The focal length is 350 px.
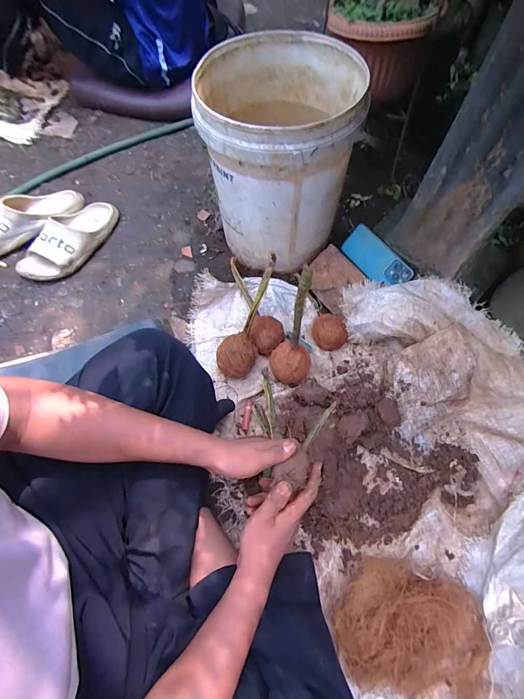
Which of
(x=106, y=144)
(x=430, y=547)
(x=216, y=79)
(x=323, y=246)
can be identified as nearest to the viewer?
(x=430, y=547)

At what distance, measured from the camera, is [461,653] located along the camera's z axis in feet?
1.685

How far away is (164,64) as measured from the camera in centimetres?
103.0

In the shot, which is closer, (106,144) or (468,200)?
(468,200)

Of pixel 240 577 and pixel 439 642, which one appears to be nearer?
pixel 240 577

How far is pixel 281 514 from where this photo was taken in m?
0.446

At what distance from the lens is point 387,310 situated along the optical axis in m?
0.700

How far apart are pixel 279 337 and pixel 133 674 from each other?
532mm

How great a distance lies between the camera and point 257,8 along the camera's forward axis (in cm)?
150.8

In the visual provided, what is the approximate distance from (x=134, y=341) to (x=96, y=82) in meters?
1.161

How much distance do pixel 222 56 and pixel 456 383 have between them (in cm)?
74.7

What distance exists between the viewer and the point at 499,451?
25.49 inches

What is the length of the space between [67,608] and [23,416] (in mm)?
198

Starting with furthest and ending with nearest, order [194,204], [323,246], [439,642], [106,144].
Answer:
1. [106,144]
2. [194,204]
3. [323,246]
4. [439,642]

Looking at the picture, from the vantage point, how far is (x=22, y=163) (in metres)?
1.046

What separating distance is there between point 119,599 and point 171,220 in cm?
84.0

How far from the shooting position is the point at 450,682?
1.610ft

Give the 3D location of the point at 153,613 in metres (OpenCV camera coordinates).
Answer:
(-0.137, 0.332, 0.445)

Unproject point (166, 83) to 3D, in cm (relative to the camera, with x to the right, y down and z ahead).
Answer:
(-29.2, -82.0, 108.7)

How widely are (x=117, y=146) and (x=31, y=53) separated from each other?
1.765 feet

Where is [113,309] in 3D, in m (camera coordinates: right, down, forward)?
(-0.345, -0.093, 0.822)

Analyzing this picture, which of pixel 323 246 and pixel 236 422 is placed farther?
pixel 323 246

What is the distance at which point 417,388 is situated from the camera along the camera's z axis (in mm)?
689
